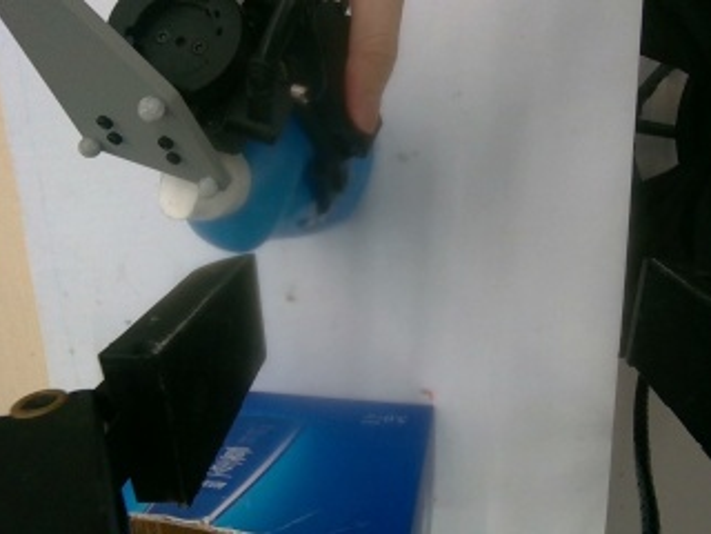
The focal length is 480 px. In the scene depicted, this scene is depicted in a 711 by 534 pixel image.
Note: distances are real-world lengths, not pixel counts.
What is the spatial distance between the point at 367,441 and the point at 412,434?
3.3 centimetres

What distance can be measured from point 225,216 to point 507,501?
1.120 feet

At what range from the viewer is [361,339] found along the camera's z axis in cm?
39.5

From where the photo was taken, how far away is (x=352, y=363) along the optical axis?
401 millimetres

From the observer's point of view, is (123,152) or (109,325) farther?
(109,325)

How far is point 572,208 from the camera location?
33.7cm

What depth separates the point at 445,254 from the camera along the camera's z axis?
1.198 ft

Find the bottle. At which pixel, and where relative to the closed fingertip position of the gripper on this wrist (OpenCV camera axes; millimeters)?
(283,194), offset (-51, -39, 104)

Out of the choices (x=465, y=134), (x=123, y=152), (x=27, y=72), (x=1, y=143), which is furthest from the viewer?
(x=1, y=143)

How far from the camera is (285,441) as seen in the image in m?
0.346

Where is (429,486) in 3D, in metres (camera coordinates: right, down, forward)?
(0.057, 0.166, 0.360)

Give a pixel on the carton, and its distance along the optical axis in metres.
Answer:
[316, 461], 0.324 metres

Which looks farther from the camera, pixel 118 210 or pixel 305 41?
pixel 118 210

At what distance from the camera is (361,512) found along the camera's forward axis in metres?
0.274

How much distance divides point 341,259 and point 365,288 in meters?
0.030

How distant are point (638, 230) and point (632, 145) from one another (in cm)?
21.1

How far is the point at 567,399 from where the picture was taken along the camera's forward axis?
0.364 metres

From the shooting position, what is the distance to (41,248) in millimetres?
453

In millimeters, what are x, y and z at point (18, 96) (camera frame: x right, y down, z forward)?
(-280, -142, 427)
